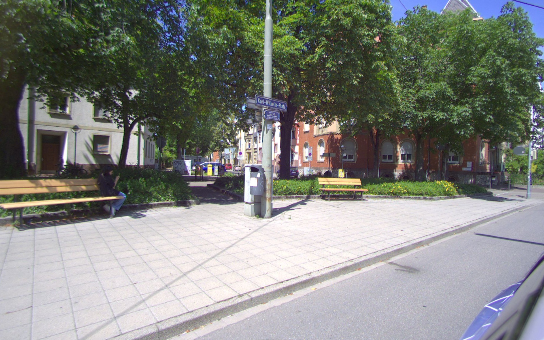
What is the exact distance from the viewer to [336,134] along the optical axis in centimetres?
3231

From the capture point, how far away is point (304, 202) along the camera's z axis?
32.8ft

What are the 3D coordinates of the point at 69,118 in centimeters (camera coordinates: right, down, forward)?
(-1611, -375, 2280)

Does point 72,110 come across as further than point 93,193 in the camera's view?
Yes

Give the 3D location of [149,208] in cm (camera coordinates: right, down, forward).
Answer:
(-316, 106, 748)

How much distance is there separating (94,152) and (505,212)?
2761 centimetres

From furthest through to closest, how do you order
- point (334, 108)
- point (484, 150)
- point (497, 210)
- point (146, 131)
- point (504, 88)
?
point (484, 150)
point (146, 131)
point (334, 108)
point (504, 88)
point (497, 210)

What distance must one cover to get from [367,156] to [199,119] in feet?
62.1

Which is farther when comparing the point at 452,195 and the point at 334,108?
the point at 334,108

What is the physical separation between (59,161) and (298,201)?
65.3 feet

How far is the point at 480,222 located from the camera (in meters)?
8.39

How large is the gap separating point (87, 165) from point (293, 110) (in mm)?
18514

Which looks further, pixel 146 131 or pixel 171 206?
pixel 146 131

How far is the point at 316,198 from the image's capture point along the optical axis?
11048 millimetres

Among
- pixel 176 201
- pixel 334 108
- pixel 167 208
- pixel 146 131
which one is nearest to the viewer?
pixel 167 208

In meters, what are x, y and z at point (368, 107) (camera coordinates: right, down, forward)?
(4.34, -2.47, 12.23)

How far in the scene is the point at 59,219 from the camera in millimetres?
5879

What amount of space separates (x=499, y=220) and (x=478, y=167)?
82.5ft

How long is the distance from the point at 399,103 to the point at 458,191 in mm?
5444

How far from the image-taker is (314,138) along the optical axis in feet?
119

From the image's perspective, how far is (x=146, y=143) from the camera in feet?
95.1

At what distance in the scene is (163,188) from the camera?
863 centimetres

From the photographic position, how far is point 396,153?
1255 inches
